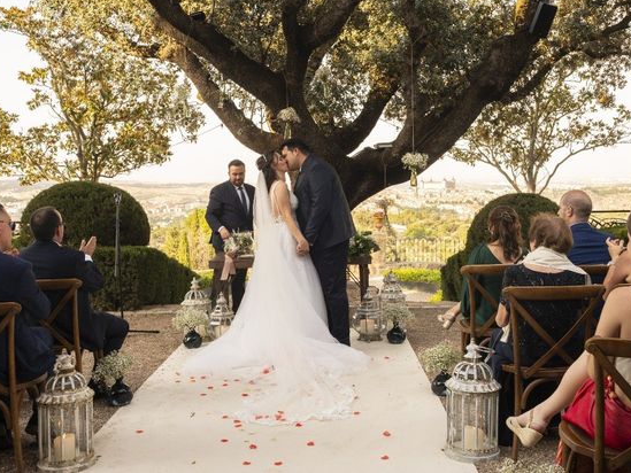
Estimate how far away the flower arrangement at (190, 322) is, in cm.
751.2
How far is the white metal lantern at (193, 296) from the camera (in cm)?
778.9
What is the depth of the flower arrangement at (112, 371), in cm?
559.8
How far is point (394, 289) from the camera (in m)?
7.90
